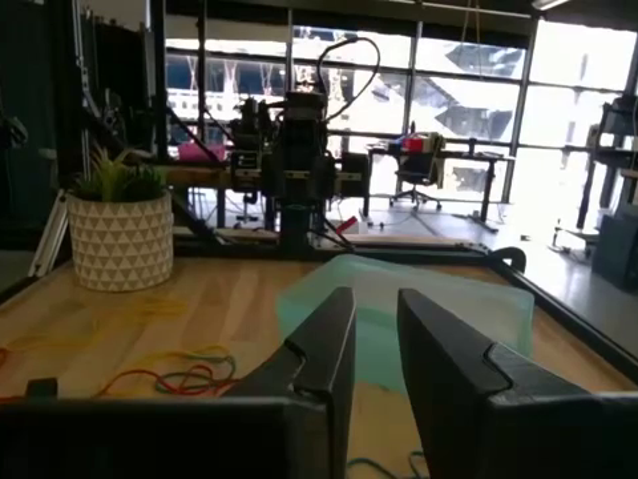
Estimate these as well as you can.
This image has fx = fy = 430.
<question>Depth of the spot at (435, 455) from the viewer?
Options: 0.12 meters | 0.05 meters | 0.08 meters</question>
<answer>0.08 meters</answer>
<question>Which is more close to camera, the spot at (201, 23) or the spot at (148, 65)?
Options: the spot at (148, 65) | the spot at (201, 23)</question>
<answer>the spot at (148, 65)</answer>
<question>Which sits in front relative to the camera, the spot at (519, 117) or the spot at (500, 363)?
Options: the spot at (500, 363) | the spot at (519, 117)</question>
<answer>the spot at (500, 363)</answer>
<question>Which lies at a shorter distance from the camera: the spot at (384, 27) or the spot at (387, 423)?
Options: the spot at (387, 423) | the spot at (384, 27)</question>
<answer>the spot at (387, 423)</answer>
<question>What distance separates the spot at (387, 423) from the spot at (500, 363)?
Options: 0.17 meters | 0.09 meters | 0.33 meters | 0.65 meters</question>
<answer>0.33 meters</answer>
